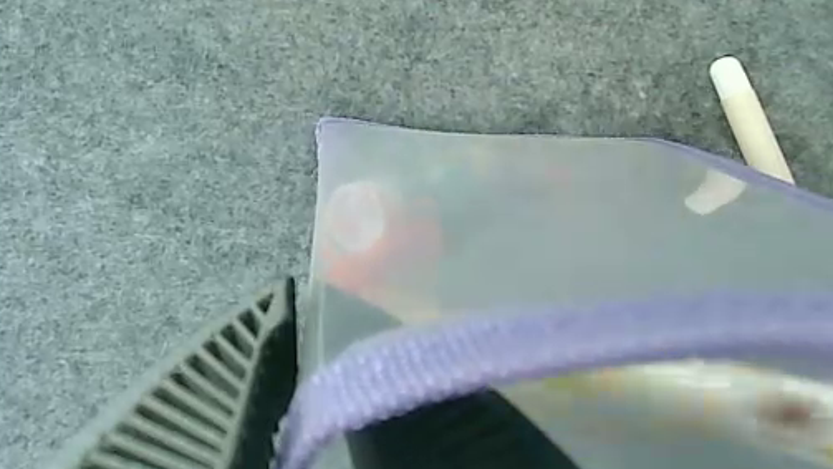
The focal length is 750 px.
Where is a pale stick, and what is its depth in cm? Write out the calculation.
Position in the image: (744, 118)
Edge pixels: (720, 59), (772, 176)
Apparent span = sqrt((772 - 720)**2 + (176 - 59)**2) = 128 px
Real span ~ 4.8 cm
Distance from the camera = focal length * real span / apparent span = 750 * 4.8 / 128 = 28.1 cm
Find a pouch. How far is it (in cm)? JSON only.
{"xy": [542, 231], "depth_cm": 26.0}
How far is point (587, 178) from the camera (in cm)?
26.7
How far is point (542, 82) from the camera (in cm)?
29.4
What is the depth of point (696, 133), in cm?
28.6
